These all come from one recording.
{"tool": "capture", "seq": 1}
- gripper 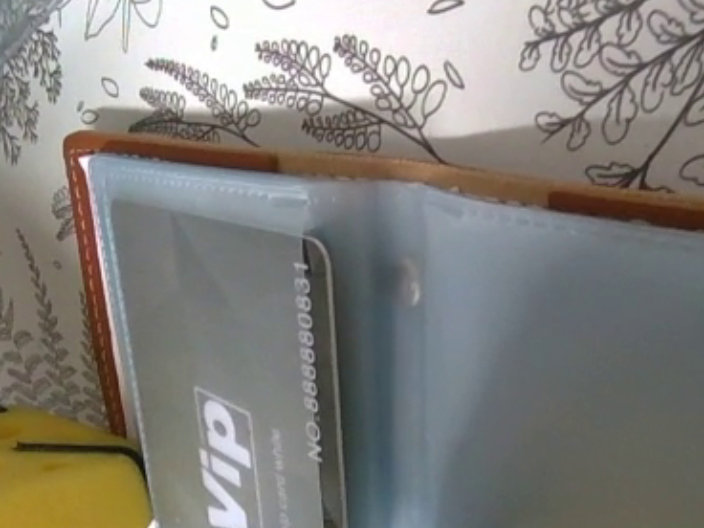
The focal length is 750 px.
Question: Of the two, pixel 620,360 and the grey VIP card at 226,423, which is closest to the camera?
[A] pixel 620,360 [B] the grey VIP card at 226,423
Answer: [A] pixel 620,360

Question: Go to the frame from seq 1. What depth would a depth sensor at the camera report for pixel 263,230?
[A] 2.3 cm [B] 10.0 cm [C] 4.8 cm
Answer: [B] 10.0 cm

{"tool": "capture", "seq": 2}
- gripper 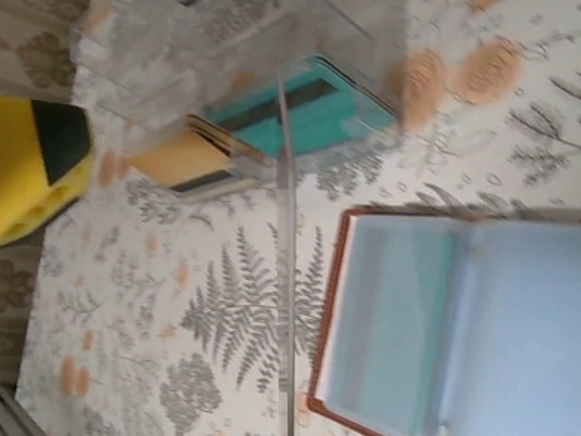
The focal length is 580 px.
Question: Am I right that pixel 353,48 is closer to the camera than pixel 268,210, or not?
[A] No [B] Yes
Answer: [B] Yes

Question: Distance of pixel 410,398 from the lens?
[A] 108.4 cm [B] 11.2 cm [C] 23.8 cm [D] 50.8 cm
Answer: [C] 23.8 cm

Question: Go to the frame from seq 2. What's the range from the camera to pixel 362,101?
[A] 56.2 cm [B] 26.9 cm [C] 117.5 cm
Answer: [B] 26.9 cm

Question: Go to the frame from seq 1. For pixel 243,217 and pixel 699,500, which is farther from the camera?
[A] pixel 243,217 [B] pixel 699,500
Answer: [A] pixel 243,217

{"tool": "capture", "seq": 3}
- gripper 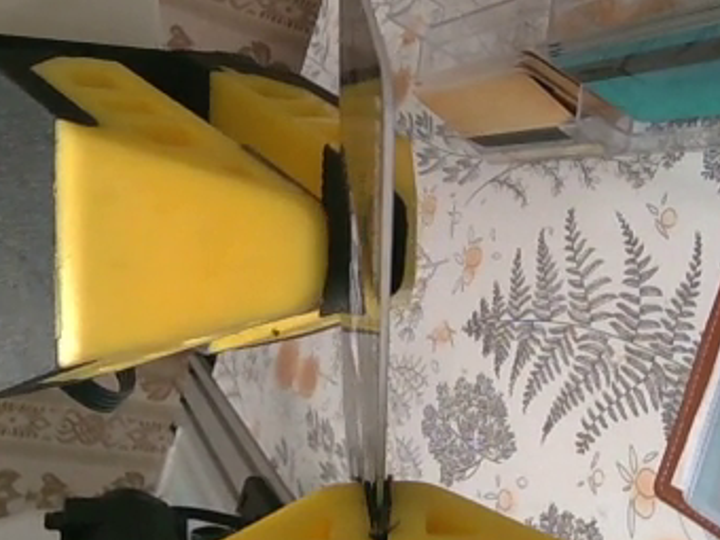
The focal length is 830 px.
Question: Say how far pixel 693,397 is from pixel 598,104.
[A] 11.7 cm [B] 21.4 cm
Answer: [A] 11.7 cm

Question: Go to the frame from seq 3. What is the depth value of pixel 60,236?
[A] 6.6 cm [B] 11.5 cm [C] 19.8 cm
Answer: [B] 11.5 cm

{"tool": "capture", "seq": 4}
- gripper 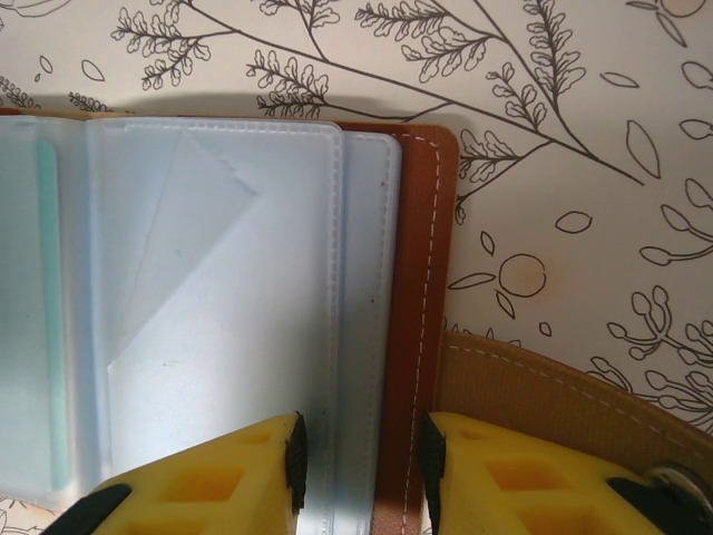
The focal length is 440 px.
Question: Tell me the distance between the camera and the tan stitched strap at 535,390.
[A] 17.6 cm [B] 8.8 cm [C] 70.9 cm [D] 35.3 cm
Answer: [B] 8.8 cm

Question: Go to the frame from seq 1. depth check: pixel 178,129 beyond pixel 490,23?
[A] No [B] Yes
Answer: [B] Yes

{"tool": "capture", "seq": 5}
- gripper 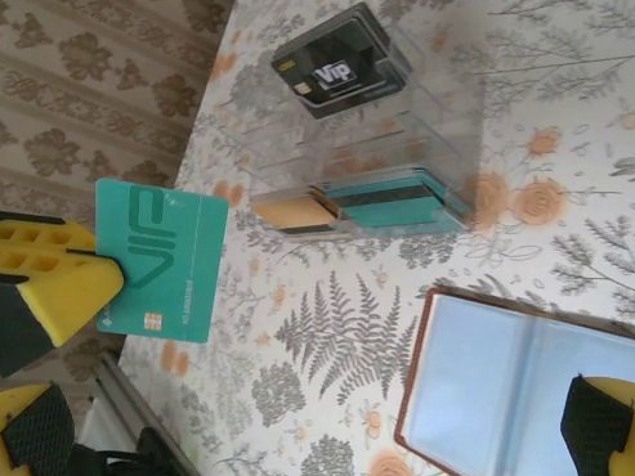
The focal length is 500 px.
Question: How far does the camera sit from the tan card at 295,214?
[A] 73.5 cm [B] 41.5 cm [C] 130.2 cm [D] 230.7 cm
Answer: [B] 41.5 cm

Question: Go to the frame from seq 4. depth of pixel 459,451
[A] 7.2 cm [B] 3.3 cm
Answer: [A] 7.2 cm

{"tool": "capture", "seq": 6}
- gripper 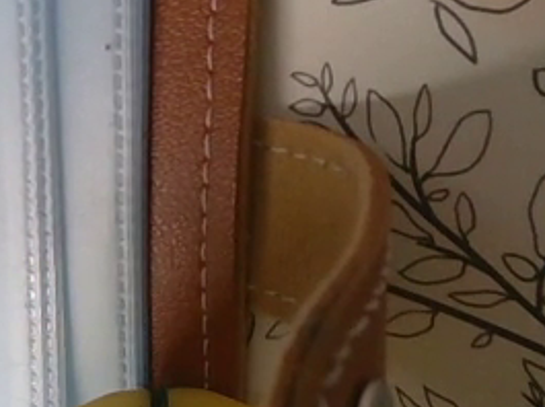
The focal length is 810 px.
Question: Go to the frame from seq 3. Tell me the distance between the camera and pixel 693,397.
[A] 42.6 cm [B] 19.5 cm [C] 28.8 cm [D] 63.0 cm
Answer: [C] 28.8 cm

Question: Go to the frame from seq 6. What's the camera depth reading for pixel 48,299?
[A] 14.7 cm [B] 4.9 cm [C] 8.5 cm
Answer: [C] 8.5 cm

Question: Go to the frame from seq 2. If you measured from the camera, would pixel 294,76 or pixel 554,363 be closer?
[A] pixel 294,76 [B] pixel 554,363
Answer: [B] pixel 554,363

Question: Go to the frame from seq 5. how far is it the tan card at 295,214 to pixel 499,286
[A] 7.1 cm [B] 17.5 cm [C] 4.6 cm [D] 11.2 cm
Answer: [B] 17.5 cm

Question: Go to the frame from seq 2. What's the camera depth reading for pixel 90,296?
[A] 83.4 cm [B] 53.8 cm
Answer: [B] 53.8 cm

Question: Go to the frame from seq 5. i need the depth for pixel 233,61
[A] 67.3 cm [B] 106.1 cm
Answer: [A] 67.3 cm

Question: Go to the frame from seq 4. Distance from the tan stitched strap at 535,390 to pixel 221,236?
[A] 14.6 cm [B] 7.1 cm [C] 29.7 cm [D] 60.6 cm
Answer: [B] 7.1 cm

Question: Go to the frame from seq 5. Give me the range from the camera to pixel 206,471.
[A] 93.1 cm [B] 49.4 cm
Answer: [B] 49.4 cm

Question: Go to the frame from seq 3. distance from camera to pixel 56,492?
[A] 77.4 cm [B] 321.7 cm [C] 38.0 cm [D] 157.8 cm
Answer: [A] 77.4 cm

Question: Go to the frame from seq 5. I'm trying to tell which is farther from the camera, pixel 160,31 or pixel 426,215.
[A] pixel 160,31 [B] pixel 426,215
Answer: [A] pixel 160,31

